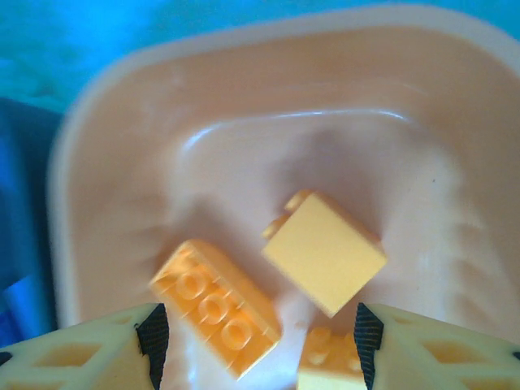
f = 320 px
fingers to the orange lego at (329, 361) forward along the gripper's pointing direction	2.1 centimeters
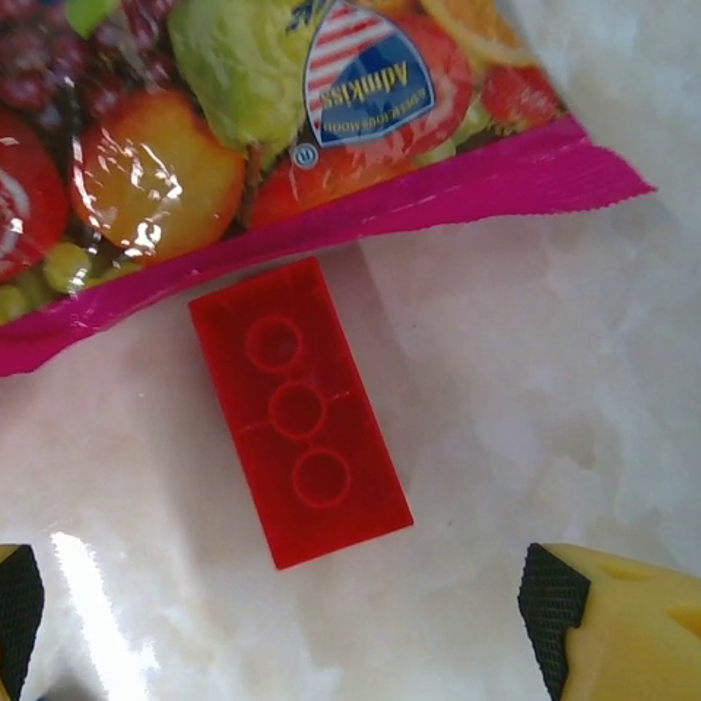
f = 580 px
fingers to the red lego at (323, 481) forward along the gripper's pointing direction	3.4 centimeters
